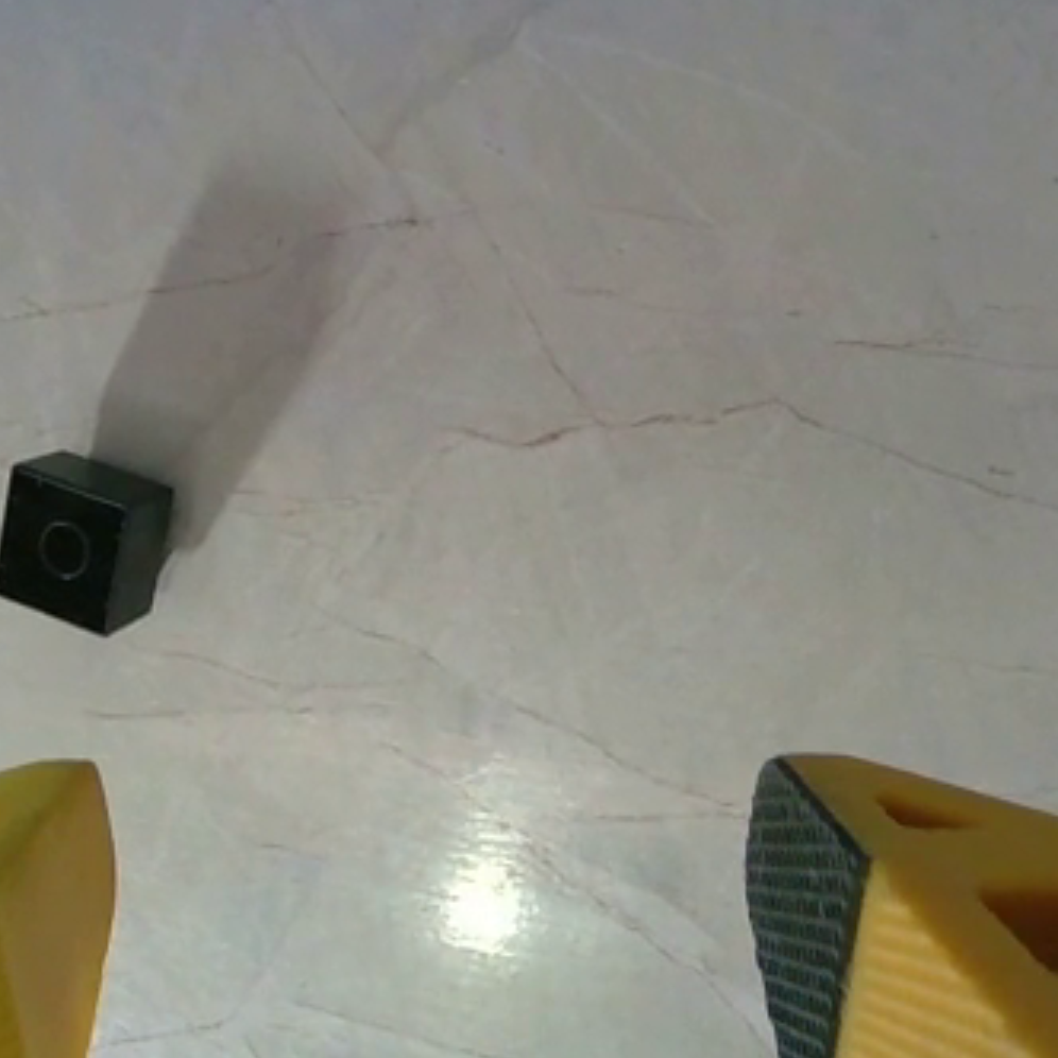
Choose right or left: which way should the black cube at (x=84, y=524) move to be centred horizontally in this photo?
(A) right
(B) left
A
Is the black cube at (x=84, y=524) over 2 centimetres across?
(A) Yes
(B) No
A
